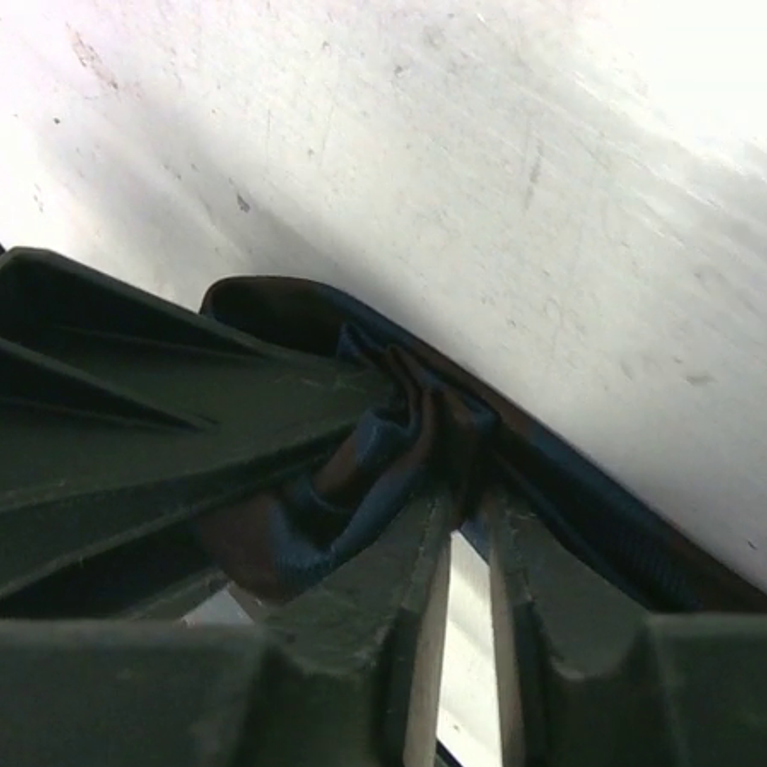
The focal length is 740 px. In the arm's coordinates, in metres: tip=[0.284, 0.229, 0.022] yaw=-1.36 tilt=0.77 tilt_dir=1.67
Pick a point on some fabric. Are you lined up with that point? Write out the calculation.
Fabric: at (450, 434)
Going straight down, the gripper lands at: (468, 499)
Gap right in the image ≈ -0.003 m
Gap up in the image ≈ 0.017 m
Image right, in the arm's axes = (cos(yaw), sin(yaw)) = (cos(-1.36), sin(-1.36)) = (0.209, -0.978)
Image up, in the arm's axes = (-sin(yaw), cos(yaw)) = (0.978, 0.209)
Move = gap right × image right + gap up × image up = -0.003 × (0.209, -0.978) + 0.017 × (0.978, 0.209) = (0.016, 0.006) m
Goal = tip + move = (0.284, 0.229) + (0.016, 0.006) = (0.300, 0.235) m
Distance to move = √(0.016² + 0.006²) = 0.017 m
Lined up (within 0.02 m)? 0.017 < 0.02, so yes
